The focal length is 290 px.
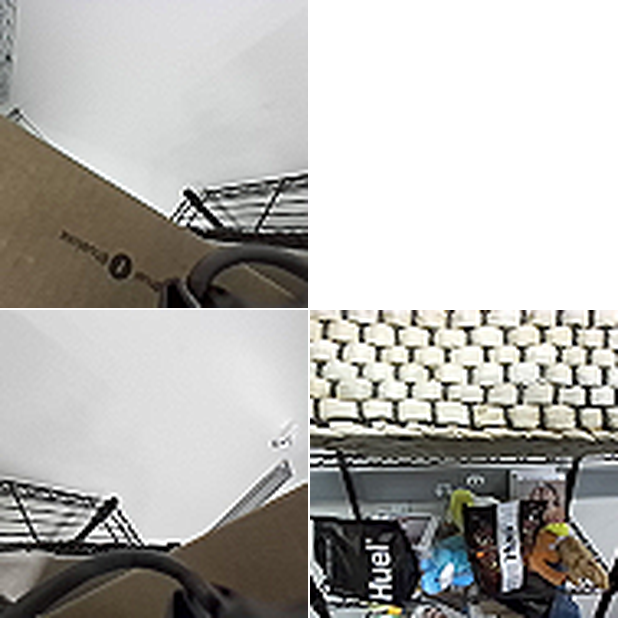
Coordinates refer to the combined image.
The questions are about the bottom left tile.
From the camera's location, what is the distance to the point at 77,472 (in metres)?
0.699

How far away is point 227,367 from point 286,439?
76.8 cm

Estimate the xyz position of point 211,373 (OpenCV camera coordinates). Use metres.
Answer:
(0.146, -0.231, 0.767)

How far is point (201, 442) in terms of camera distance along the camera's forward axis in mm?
973

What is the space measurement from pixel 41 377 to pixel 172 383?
31.9 centimetres

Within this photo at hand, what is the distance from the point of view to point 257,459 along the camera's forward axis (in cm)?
138.3

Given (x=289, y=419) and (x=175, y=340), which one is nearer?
(x=175, y=340)

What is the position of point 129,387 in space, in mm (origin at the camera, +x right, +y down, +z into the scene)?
(-52, -161, 620)

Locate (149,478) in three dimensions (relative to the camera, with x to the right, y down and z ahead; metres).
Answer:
(-0.016, 0.046, 0.916)

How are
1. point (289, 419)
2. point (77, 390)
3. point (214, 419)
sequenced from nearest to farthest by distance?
1. point (77, 390)
2. point (214, 419)
3. point (289, 419)

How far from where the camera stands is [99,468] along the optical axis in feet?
2.443

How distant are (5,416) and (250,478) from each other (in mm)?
1280

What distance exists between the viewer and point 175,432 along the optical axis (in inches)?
33.07

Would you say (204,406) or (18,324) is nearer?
(18,324)

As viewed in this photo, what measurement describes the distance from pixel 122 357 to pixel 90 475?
12.18 inches

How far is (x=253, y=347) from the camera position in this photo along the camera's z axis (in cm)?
81.0

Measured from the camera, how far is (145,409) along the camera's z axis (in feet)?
2.298

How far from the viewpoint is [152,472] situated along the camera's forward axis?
2.985 ft

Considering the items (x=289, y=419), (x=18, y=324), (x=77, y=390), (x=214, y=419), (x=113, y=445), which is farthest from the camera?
(x=289, y=419)

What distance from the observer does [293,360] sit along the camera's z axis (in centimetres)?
99.7

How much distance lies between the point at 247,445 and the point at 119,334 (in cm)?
83.5

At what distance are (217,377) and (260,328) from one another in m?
0.158

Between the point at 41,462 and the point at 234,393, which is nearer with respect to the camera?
the point at 41,462
